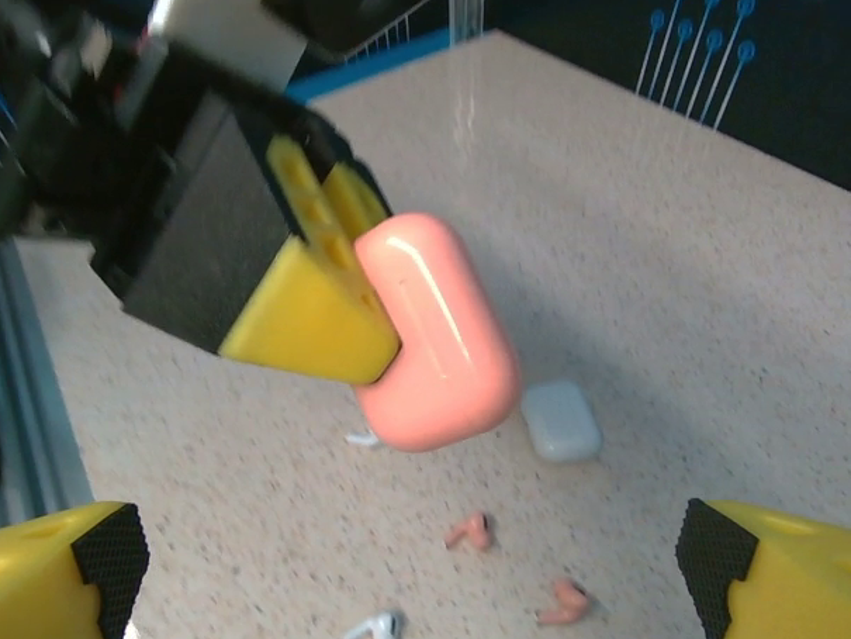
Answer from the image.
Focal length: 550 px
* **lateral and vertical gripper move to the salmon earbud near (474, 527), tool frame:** 4.1 cm right and 18.6 cm down
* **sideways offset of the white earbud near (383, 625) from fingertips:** 1.3 cm left
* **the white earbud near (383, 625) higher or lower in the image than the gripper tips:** lower
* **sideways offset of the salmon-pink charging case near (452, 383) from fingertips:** 1.0 cm right
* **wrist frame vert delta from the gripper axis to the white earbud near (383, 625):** 21.0 cm down
